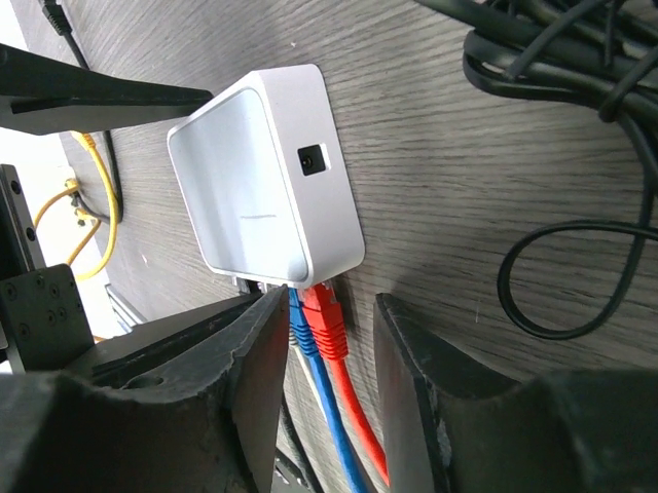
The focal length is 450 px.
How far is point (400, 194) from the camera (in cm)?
13.2
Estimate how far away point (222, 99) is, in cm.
14.7
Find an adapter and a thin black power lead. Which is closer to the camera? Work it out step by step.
Adapter: pixel (255, 153), depth ≈ 14.3 cm
Thin black power lead: pixel (574, 51), depth ≈ 7.4 cm
Depths: 7.4 < 14.3
Closer: thin black power lead
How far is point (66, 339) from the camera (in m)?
0.176
